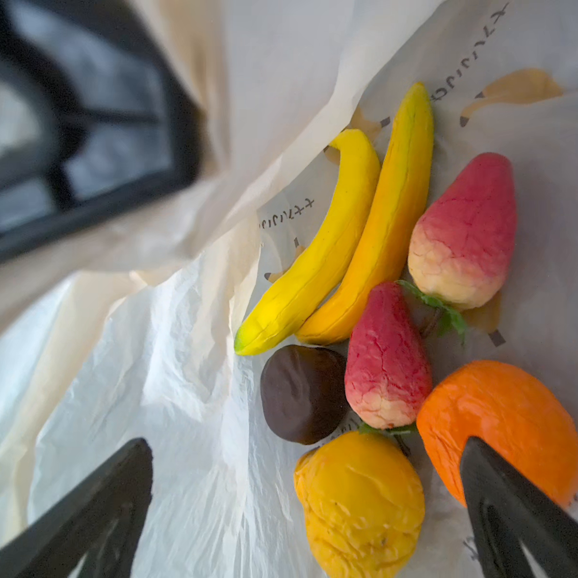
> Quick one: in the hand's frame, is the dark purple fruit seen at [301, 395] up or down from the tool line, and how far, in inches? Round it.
2 in down.
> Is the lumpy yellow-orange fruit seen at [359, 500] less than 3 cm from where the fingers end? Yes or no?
No.
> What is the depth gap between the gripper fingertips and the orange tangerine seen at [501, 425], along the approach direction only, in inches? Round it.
1 in.
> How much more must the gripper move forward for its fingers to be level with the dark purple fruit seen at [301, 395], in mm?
84 mm.
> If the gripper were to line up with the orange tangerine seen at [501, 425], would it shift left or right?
Right.
